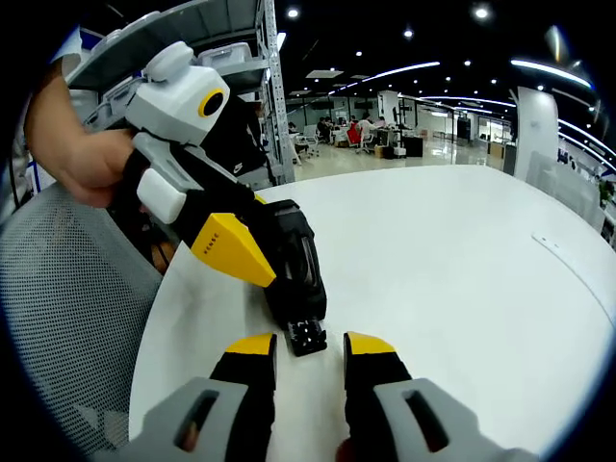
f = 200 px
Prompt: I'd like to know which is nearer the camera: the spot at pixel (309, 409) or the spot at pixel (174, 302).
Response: The spot at pixel (309, 409).

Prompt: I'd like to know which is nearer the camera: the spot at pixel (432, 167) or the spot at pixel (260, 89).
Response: The spot at pixel (432, 167).

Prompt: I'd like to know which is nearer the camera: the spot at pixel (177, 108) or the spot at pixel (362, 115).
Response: The spot at pixel (177, 108).

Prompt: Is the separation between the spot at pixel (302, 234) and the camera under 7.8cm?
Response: No.

